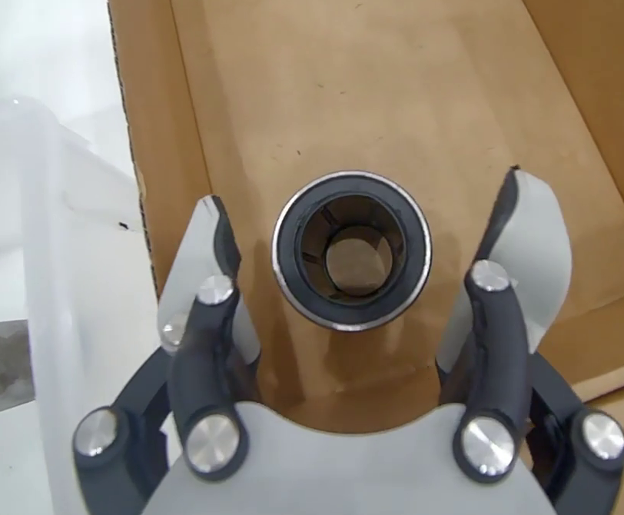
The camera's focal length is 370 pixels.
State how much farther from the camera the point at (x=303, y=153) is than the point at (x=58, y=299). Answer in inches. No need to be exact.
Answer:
approx. 3 inches
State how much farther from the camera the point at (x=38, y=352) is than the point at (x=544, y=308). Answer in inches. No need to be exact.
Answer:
approx. 1 inch
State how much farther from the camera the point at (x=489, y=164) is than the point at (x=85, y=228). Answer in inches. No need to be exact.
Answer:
approx. 2 inches
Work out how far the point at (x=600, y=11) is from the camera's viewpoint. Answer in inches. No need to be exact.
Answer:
approx. 5 inches
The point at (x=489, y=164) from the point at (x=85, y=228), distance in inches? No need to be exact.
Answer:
approx. 7 inches
